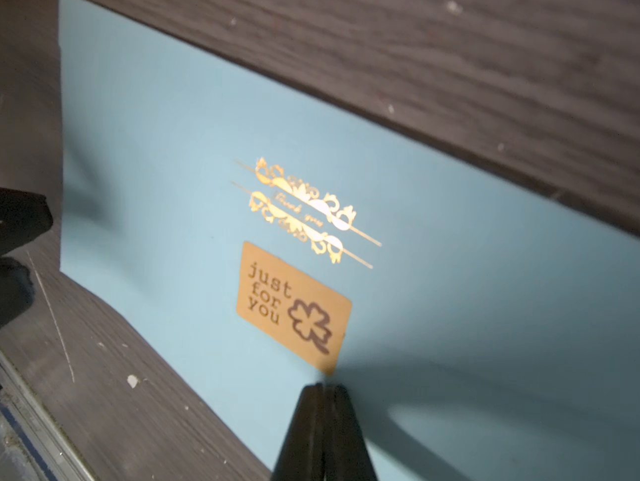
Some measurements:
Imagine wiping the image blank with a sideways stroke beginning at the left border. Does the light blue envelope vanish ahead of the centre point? no
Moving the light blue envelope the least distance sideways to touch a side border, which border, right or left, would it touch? right
